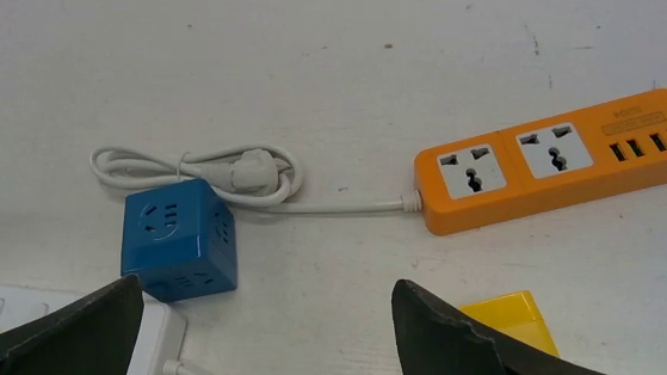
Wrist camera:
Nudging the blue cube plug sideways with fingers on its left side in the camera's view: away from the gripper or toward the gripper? toward the gripper
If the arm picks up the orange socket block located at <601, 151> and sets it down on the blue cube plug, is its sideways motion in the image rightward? no
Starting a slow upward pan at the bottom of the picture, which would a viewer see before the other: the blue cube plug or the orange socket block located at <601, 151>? the blue cube plug
